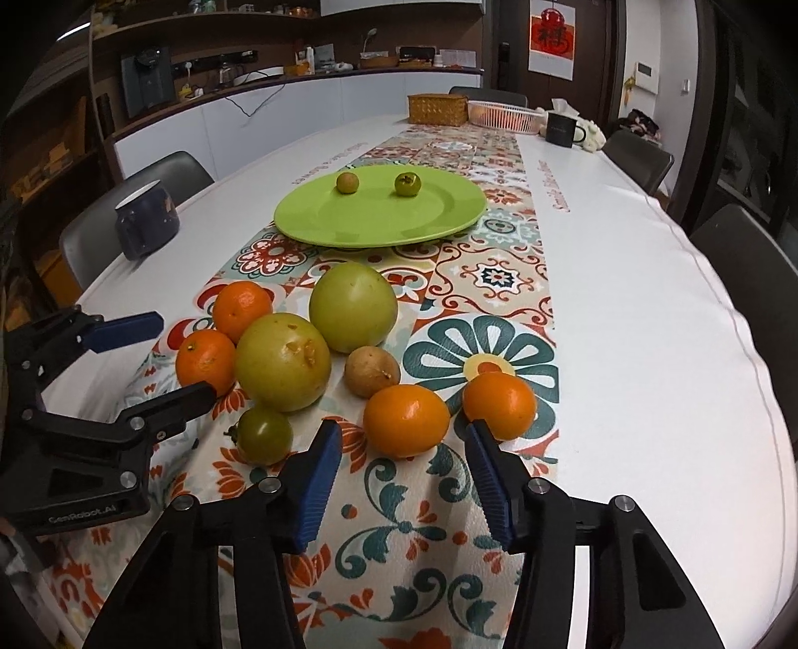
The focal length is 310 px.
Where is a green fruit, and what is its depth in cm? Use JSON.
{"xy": [353, 303], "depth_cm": 14.9}
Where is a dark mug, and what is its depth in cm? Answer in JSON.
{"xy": [156, 228], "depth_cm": 28.5}
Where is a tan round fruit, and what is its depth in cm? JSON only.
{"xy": [369, 370], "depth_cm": 14.3}
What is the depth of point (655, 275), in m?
0.24
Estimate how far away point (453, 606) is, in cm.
9.0
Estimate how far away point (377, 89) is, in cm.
145.6
